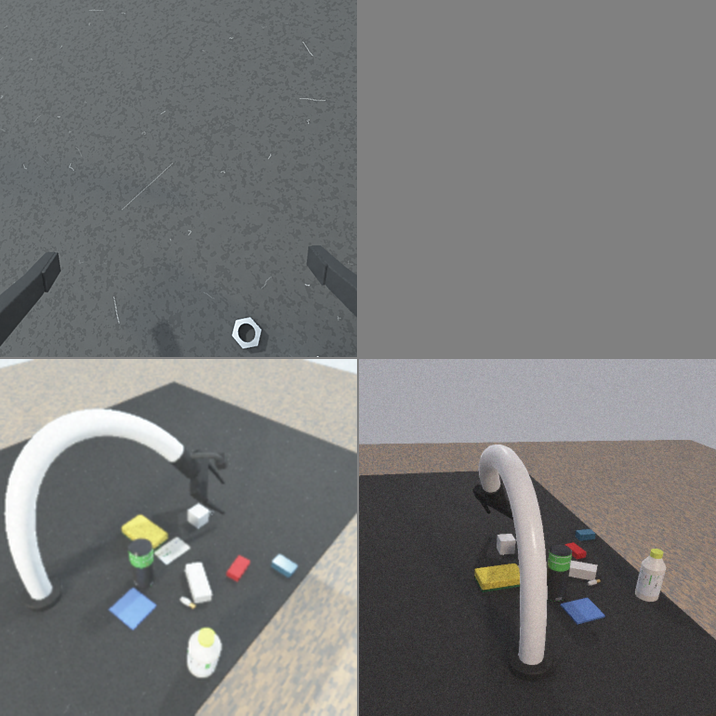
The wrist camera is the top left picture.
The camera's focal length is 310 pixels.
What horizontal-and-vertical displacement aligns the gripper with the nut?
Move the gripper 29 mm to the right and 50 mm down.
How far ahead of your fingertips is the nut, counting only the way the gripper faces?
Looks like 8 mm.
